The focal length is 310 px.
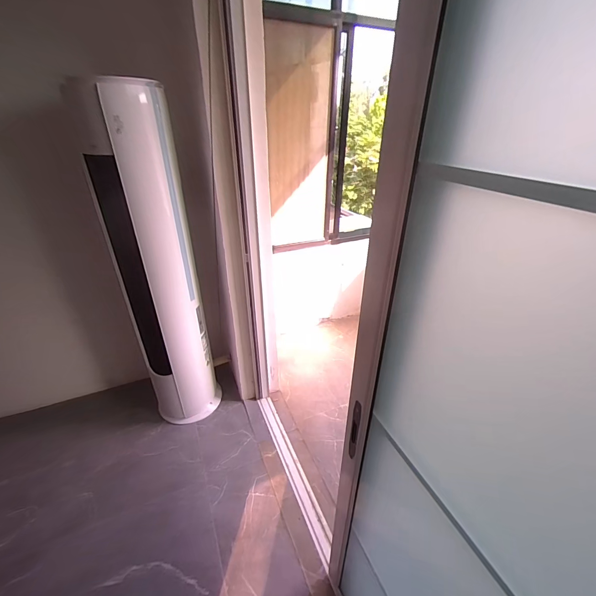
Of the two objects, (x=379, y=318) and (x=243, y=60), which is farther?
(x=243, y=60)

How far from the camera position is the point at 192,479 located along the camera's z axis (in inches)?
62.27

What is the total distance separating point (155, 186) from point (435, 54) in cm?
126.0

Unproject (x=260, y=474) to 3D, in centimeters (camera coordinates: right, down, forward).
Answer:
(-19.4, 92.4, 161.2)

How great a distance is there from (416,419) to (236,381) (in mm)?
1674

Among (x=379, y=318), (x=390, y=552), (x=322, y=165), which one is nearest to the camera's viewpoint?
(x=379, y=318)

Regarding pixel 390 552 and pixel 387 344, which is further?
pixel 390 552

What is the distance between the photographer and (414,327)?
0.54 m

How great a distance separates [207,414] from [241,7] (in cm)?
203.1

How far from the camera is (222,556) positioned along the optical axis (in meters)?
1.32

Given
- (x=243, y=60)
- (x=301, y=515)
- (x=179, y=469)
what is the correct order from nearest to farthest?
(x=243, y=60) → (x=301, y=515) → (x=179, y=469)

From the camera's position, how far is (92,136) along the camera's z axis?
1.13 m

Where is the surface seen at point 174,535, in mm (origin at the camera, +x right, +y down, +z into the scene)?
(-555, 1064, 1381)

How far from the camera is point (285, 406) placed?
2015mm

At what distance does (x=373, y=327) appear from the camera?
606 mm

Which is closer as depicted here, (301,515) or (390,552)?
(390,552)

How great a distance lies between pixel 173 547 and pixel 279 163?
6.452ft

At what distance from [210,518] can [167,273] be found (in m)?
1.17

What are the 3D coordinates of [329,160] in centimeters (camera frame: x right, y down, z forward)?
(22.1, -96.9, 217.8)

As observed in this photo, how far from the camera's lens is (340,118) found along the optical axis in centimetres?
207.6

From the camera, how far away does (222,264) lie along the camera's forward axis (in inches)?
63.18

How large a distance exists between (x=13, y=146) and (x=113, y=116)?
327 mm

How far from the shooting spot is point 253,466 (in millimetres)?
1649
